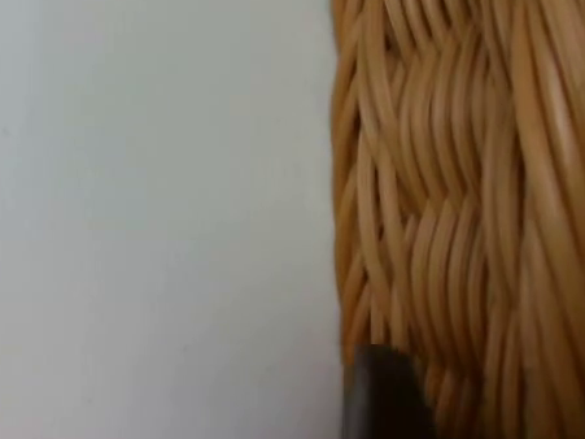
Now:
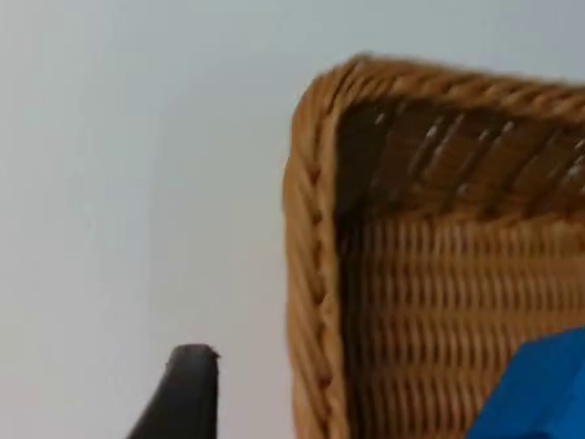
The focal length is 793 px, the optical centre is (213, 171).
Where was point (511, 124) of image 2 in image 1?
out of view
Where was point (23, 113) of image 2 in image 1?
out of view
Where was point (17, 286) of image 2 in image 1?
out of view
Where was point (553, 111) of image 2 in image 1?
out of view
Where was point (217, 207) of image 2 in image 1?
out of view
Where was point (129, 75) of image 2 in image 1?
out of view
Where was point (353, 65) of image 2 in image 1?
out of view
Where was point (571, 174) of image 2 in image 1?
out of view
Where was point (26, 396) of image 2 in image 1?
out of view
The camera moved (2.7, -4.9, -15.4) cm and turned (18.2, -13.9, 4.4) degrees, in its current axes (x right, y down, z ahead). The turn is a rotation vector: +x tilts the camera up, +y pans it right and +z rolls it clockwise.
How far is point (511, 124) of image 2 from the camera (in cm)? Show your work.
In image 1: out of view, so can't triangulate
Depth: about 30.2 cm
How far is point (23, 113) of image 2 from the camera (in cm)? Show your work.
In image 1: out of view, so can't triangulate
Depth: about 31.3 cm
